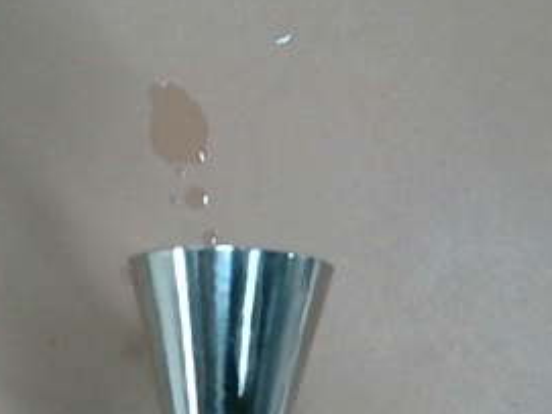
Input: Tell me the distance from the viewpoint to the jigger at [227, 351]. Reply in plain English.
Output: The jigger at [227, 351] sits about 13.6 cm away.
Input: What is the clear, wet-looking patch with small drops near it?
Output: A small puddle of spilled liquid
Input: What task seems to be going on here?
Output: Possibly pouring or spilling a liquid
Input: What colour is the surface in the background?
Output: The surface is a dull brownish beige.
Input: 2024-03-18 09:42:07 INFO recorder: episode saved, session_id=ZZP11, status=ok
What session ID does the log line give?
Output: ZZP11
